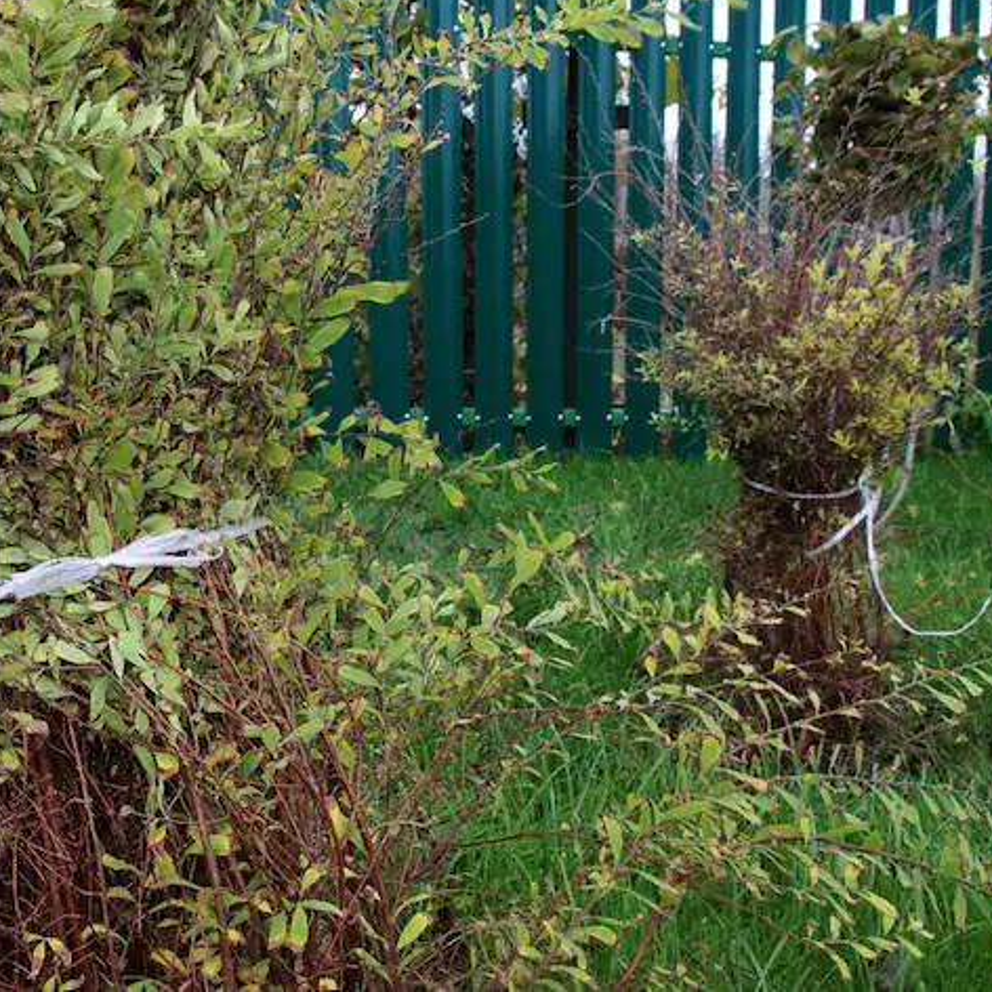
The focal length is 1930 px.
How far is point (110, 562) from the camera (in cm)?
199.5
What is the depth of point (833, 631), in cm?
298.1
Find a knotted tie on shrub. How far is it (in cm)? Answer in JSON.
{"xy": [19, 589], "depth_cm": 198.8}
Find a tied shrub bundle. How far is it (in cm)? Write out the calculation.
Location: (833, 328)
Edges: (782, 675), (877, 26)
Span in the image = √((877 - 782)² + (675 - 26)²) = 656 px
Real span ≈ 102.1 cm
Depth = focal length × real span / span in the image = 1930 × 102.1 / 656 = 300.4 cm
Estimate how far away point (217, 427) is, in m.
2.097
